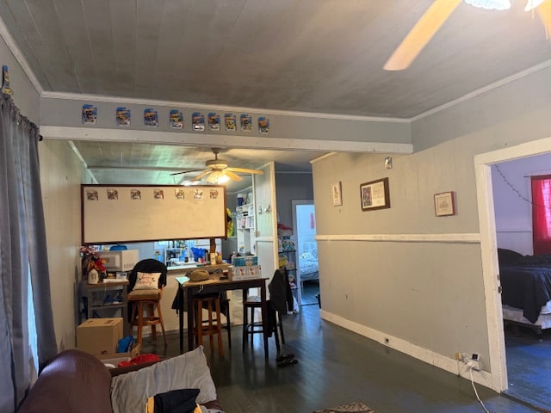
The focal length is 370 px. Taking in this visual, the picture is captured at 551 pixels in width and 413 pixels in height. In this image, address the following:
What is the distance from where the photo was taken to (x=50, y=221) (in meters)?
3.10

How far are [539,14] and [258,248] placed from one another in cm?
570

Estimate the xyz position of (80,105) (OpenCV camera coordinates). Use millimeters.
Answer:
(-1521, -789, 2895)

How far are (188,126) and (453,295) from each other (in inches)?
116

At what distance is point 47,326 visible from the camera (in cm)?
223

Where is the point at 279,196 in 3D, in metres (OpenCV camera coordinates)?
(0.08, -0.19, 7.24)

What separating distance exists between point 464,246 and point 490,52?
1.73 meters

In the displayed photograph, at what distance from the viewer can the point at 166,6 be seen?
5.96 ft

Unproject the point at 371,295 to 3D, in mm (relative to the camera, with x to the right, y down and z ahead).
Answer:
(1241, 1152, 4797)

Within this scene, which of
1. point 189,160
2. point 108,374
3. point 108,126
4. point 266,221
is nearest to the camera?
point 108,374

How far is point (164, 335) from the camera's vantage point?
487cm

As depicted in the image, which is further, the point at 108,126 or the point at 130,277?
the point at 130,277

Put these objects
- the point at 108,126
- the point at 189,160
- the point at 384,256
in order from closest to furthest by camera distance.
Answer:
the point at 108,126
the point at 384,256
the point at 189,160

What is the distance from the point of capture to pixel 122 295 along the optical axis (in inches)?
182

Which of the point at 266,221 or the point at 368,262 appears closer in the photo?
the point at 368,262

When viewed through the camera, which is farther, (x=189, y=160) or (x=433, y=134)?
(x=189, y=160)

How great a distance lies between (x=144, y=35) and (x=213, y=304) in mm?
3553

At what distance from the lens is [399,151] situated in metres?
4.00

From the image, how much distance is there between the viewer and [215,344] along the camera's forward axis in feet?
15.9

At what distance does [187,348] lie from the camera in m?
4.70

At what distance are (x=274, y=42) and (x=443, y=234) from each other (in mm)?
2541

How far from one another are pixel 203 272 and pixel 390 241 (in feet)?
7.30

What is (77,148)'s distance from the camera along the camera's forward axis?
4.59 metres
